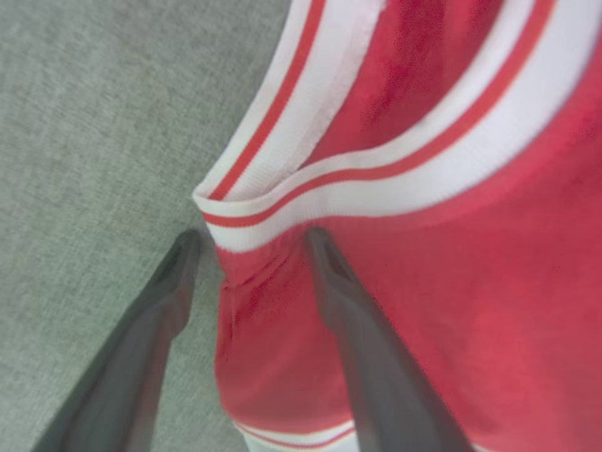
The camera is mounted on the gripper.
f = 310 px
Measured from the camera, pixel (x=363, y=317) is 7.1 centimeters away.
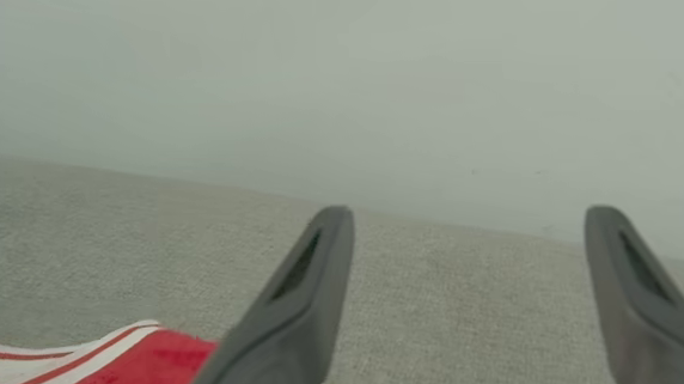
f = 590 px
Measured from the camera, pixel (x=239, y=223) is 43.9 centimeters away.
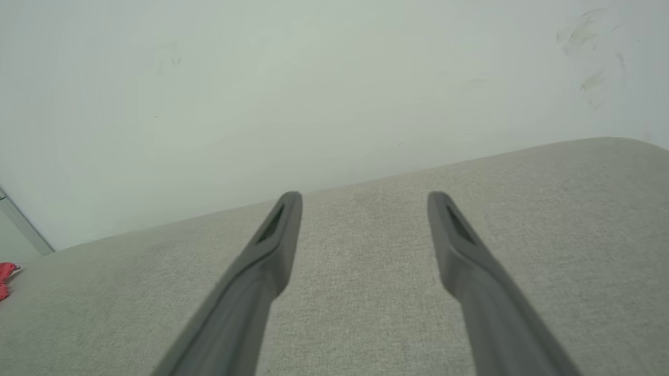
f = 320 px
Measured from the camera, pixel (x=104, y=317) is 36.6 centimeters away.
